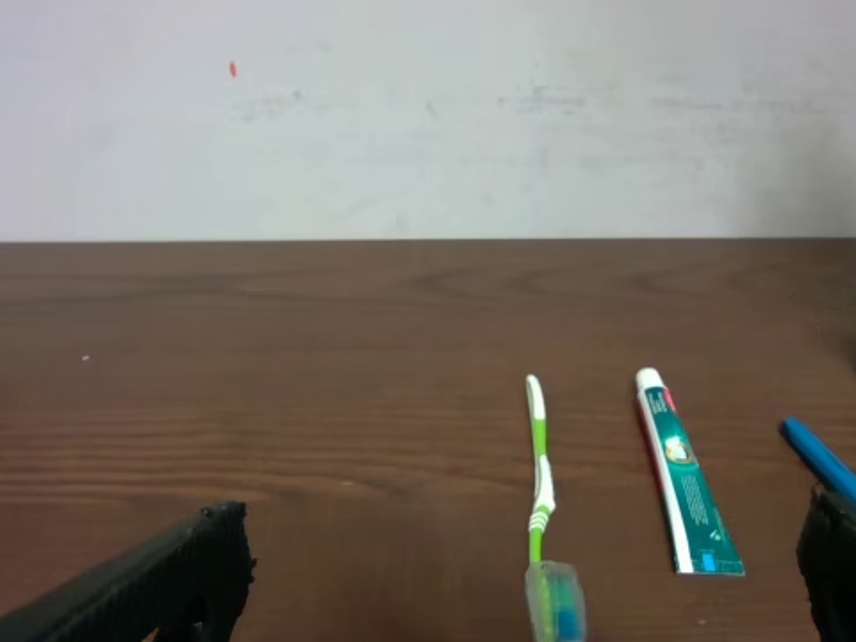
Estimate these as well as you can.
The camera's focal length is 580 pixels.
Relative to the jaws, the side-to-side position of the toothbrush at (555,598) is 1.9 centimeters to the right.
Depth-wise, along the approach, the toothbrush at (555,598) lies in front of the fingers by 10.3 centimeters.
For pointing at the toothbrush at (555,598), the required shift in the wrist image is down.
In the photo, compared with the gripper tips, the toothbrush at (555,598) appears lower.
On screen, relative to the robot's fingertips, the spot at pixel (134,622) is lower.
